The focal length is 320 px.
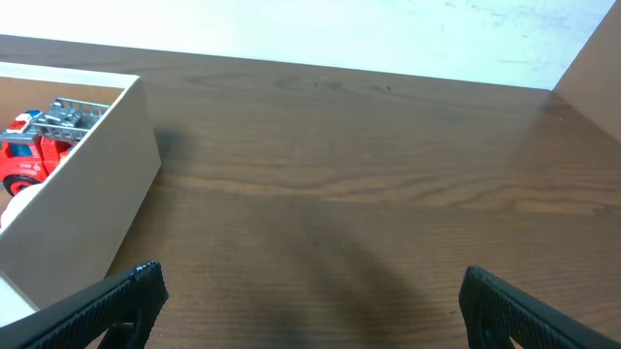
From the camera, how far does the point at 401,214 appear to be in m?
0.33

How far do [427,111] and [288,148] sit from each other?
0.839 ft

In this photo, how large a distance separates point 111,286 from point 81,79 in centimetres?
25.8

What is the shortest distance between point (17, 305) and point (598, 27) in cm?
84.2

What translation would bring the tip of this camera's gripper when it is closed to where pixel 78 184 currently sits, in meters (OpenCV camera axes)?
(-0.146, -0.028, 0.104)

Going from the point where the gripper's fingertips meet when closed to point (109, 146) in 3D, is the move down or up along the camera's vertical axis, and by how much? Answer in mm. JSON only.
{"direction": "up", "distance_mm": 54}

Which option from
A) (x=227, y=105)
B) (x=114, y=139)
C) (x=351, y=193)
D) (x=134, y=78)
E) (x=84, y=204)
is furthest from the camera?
(x=227, y=105)

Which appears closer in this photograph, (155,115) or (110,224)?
(110,224)

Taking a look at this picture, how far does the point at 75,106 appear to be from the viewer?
26.2 centimetres

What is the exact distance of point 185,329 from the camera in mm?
219

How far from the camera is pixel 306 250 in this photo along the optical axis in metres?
0.28

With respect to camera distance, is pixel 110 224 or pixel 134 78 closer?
pixel 110 224

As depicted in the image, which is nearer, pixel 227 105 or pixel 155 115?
pixel 155 115

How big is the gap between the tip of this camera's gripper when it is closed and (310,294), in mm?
166

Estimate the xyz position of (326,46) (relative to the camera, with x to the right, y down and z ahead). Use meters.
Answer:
(0.034, -0.230, 0.568)

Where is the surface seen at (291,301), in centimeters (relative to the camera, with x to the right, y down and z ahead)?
(-1.2, 10.0, 24.3)

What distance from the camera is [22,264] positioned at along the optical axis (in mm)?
159

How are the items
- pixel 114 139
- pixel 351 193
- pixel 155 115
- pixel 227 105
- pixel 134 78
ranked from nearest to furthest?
pixel 114 139
pixel 134 78
pixel 351 193
pixel 155 115
pixel 227 105

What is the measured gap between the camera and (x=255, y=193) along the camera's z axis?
1.066 ft

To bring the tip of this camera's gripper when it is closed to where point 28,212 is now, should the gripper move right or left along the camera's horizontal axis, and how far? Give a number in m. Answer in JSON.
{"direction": "left", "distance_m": 0.143}

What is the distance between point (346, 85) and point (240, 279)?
15.36 inches

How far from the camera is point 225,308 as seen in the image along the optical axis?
233 mm

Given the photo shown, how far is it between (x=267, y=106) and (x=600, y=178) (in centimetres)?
46.4

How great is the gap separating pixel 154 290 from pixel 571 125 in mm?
667

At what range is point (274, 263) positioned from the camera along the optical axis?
10.50 inches

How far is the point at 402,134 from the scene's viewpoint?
443 millimetres

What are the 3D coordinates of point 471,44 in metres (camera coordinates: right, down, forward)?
(0.300, -0.238, 0.574)
